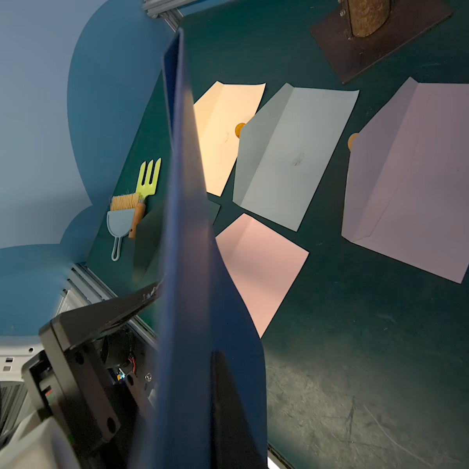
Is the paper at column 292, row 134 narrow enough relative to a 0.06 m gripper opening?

No

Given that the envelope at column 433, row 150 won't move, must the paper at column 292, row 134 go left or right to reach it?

Right

